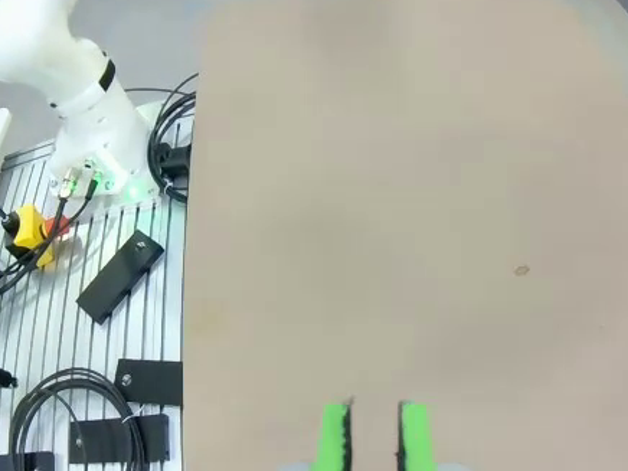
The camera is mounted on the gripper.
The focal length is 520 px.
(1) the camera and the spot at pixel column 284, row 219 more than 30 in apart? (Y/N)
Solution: N.
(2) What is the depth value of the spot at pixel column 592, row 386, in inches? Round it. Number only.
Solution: 16
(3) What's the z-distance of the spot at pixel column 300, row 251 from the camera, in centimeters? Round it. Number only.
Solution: 55
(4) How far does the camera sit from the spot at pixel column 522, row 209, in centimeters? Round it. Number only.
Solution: 53
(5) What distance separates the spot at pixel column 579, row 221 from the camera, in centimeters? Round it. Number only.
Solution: 51
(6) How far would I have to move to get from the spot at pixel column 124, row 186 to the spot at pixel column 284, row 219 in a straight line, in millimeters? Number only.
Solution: 387
